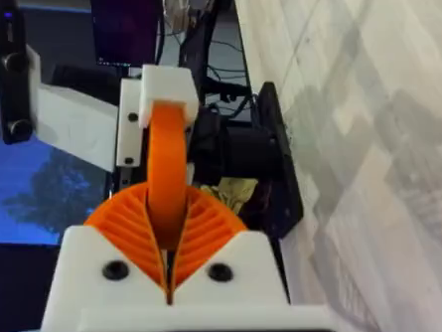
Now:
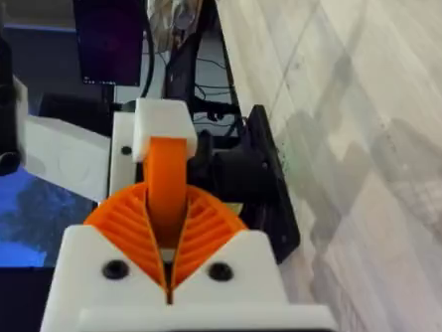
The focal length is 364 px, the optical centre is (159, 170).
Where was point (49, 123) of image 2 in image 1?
[60, 92]
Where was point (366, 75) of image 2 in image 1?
[373, 46]
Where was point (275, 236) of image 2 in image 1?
[279, 210]
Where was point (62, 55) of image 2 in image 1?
[77, 36]
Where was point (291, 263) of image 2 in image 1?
[293, 238]
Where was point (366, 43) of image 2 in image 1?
[374, 14]
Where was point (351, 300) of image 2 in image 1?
[348, 269]
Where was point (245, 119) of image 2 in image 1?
[256, 97]
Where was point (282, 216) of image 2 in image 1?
[287, 190]
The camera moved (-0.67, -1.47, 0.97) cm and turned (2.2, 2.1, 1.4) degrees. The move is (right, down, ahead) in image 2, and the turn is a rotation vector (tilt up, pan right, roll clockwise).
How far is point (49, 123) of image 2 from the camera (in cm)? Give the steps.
Match in image 1: (60, 92)
Lens distortion: small
Without the rotation = (60, 92) rotated by (-2.2, -2.1, -1.4) degrees = (45, 108)
Parallax in y = 108 - 123 = -15 px
Pixels from centre = 108 - 170 = -62 px
Depth = (focal length · move down - pixels from centre · move ahead) / parallax = (364 · (-1.47) - (-62) · 0.97) / (-15) = (-535.08 - (-60.14)) / (-15) = -474.94 / (-15) = 31.7 cm
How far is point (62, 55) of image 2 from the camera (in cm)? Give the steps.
Match in image 1: (77, 36)
Lens distortion: small
Without the rotation = (77, 36) rotated by (-2.2, -2.1, -1.4) degrees = (61, 53)
Parallax in y = 53 - 55 = -2 px, too small to triangulate
Depth ≈ 316.3 cm
